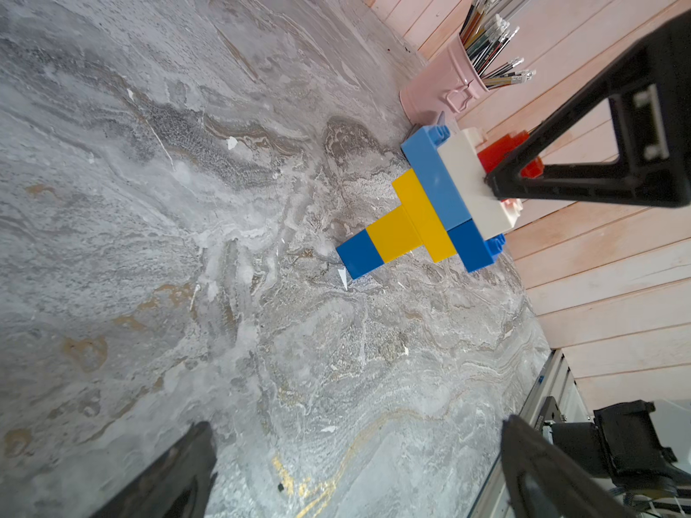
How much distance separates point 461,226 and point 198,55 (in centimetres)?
23.1

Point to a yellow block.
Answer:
(427, 210)

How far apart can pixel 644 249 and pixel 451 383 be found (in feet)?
1.759

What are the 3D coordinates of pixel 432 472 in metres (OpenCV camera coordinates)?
(0.074, 0.169, 0.239)

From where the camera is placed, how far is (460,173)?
0.559 feet

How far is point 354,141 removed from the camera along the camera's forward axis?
342 millimetres

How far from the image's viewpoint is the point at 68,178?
0.150 metres

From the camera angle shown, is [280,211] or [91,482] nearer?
[91,482]

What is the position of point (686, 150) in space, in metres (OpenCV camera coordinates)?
(0.127, -0.038, 0.103)

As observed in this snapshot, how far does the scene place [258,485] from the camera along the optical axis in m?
0.154

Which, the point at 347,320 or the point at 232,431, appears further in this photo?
the point at 347,320

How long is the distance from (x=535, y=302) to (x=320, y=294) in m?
0.638

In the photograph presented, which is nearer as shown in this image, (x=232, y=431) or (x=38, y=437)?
(x=38, y=437)

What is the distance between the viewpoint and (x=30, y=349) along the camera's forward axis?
0.121m

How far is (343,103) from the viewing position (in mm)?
357

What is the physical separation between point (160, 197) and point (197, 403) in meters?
0.110

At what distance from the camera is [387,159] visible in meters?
0.382

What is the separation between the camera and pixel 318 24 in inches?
15.16
